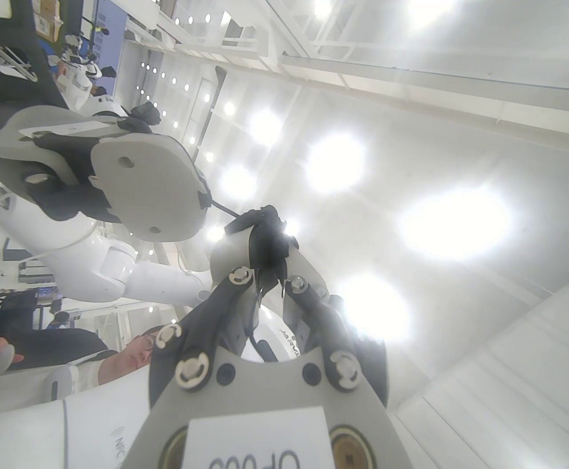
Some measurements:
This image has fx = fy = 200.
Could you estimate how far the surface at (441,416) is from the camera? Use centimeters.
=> 445.7cm.
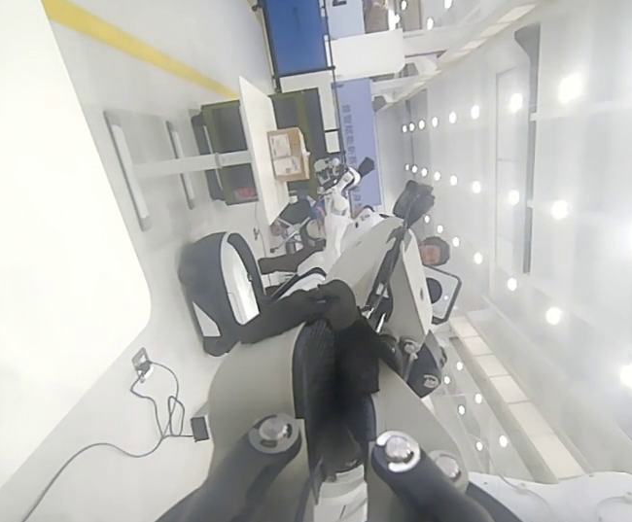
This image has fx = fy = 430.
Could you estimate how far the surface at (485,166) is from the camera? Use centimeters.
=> 677.4cm.
